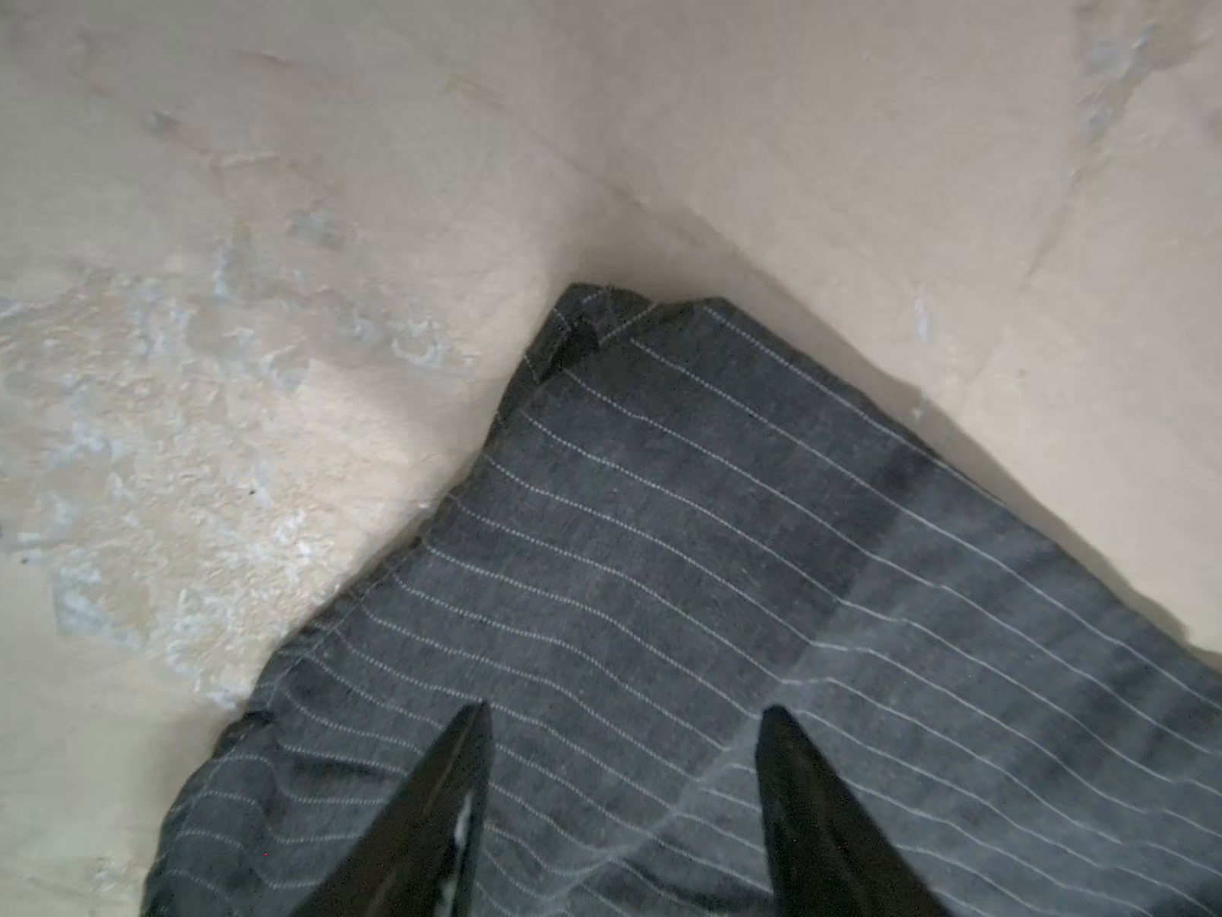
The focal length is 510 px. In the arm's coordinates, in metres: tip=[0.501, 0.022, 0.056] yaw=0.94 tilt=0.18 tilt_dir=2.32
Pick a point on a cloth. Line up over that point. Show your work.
Cloth: pixel (700, 545)
Going straight down, the gripper lands at: (614, 608)
Gap right in the image ≈ 0.021 m
Gap up in the image ≈ 0.017 m
Image right, in the arm's axes = (cos(yaw), sin(yaw)) = (cos(0.94), sin(0.94)) = (0.590, 0.808)
Image up, in the arm's axes = (-sin(yaw), cos(yaw)) = (-0.808, 0.590)
Move = gap right × image right + gap up × image up = 0.021 × (0.590, 0.808) + 0.017 × (-0.808, 0.590) = (-0.001, 0.027) m
Goal = tip + move = (0.501, 0.022) + (-0.001, 0.027) = (0.500, 0.049) m
Distance to move = √((-0.001)² + 0.027²) = 0.027 m
Lined up to begin with (within 0.02 m)? 0.027 ≥ 0.02, so no
